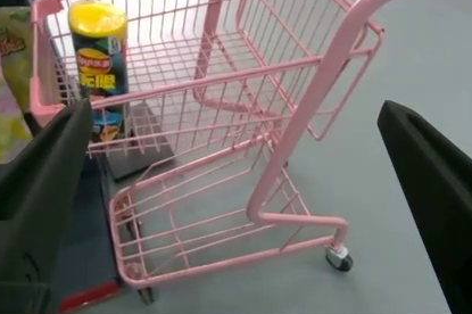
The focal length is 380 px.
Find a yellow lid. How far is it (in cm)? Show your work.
Pixel: (97, 21)
Edge pixels: (68, 18), (126, 18)
Span in pixels = 126 - 68 = 58 px
Physical span: about 6.6 cm
Depth = focal length * physical span / span in pixels = 380 * 6.6 / 58 = 43.2 cm
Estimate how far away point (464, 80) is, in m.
1.601
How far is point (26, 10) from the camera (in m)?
0.683
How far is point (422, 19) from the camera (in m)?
1.898
